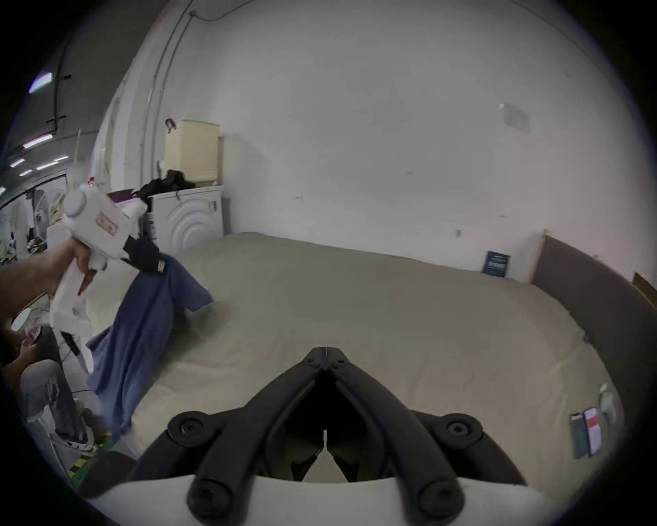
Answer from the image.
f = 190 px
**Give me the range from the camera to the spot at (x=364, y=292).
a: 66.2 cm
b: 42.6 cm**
a

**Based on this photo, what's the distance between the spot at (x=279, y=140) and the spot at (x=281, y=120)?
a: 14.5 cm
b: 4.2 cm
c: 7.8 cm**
a

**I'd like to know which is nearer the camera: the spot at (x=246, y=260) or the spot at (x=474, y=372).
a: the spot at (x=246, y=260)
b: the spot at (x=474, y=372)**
b

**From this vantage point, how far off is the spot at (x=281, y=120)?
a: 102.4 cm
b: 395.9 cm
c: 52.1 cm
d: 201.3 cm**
a

